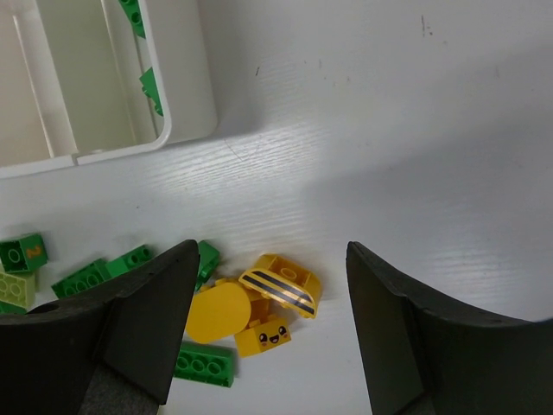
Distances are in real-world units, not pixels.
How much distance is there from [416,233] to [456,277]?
4.4 cm

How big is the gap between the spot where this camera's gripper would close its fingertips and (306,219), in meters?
0.118

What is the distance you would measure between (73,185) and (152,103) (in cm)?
11.4

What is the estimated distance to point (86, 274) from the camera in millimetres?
316

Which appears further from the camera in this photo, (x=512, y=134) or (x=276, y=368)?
(x=276, y=368)

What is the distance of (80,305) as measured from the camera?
7.6cm

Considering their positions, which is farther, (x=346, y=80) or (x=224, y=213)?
(x=224, y=213)

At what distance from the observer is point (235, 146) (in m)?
0.266

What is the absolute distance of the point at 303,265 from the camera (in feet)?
0.899

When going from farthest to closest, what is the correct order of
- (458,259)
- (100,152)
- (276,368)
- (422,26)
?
(276,368)
(458,259)
(422,26)
(100,152)

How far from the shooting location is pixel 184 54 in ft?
0.684

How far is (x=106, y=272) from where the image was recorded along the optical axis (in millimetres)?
313

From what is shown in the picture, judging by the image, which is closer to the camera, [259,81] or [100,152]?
[100,152]

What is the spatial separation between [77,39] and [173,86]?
0.106 meters

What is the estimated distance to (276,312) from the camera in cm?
28.6

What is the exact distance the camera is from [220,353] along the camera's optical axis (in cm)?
30.2

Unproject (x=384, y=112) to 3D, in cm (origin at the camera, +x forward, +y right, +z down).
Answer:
(23.6, 7.0, -6.4)

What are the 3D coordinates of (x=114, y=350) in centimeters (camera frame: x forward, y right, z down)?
(7.6, -3.9, 3.3)

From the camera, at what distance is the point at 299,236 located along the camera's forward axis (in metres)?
0.269

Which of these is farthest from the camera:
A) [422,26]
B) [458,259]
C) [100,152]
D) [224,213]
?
[224,213]

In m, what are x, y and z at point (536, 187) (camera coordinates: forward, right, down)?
(0.224, 0.168, -0.012)

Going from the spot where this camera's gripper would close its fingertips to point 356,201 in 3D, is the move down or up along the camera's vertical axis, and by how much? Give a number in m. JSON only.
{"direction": "up", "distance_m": 0.021}

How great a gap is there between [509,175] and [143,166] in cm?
27.9

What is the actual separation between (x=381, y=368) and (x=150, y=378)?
66 mm

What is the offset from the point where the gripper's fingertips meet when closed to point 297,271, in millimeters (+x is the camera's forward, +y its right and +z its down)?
(120, 16, 34)

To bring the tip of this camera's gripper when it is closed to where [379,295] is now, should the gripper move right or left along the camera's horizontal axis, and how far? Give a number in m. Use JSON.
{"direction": "right", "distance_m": 0.033}

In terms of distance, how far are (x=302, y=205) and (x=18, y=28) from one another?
280mm
